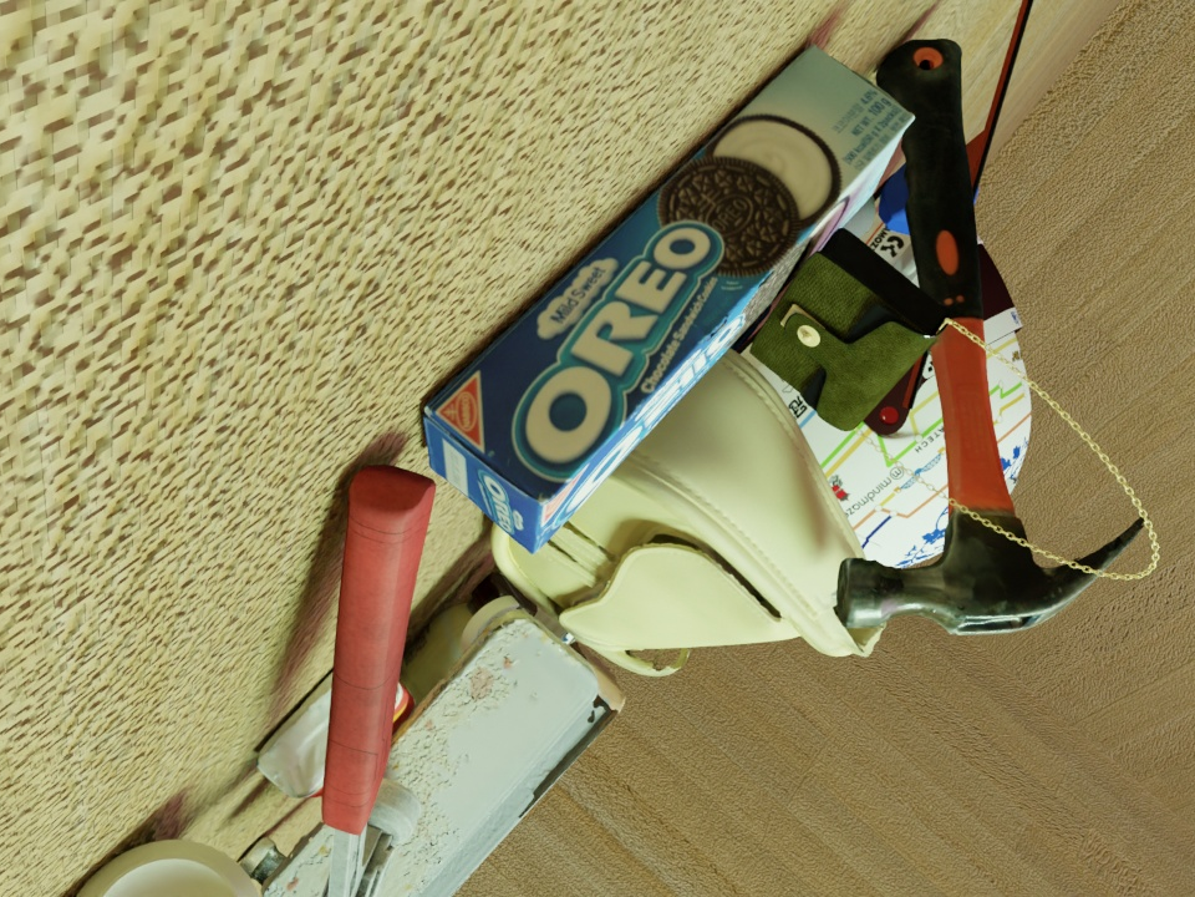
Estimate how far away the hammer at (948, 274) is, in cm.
55.6
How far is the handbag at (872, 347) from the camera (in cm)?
45.7
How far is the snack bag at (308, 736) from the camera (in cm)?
62.0
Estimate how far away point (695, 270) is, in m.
0.407
